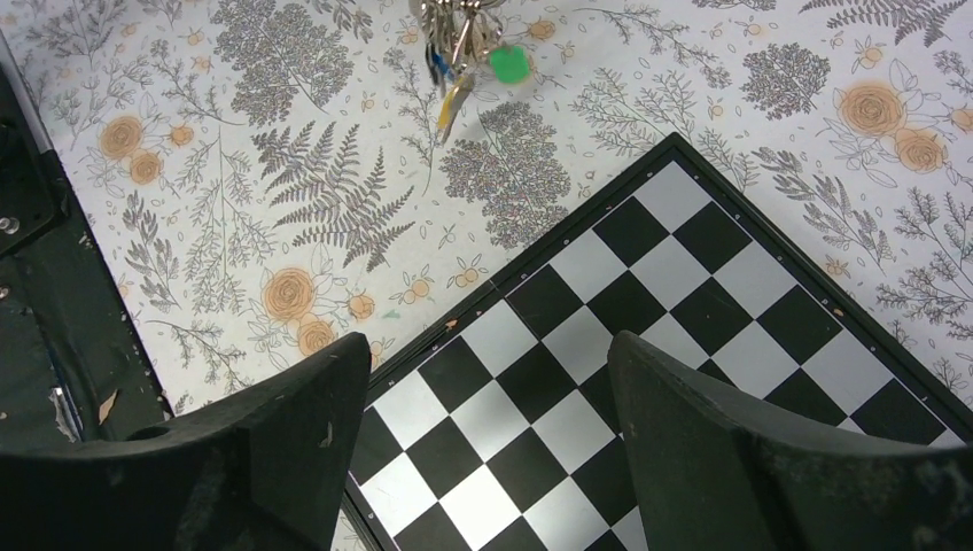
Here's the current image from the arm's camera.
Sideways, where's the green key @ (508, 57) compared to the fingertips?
0.5 inches right
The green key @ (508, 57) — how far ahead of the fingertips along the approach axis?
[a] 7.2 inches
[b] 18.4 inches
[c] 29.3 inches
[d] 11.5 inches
d
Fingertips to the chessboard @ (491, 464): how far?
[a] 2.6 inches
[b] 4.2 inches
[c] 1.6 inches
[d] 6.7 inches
d
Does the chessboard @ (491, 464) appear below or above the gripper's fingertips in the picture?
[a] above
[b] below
b
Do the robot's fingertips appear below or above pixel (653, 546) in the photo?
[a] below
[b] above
b
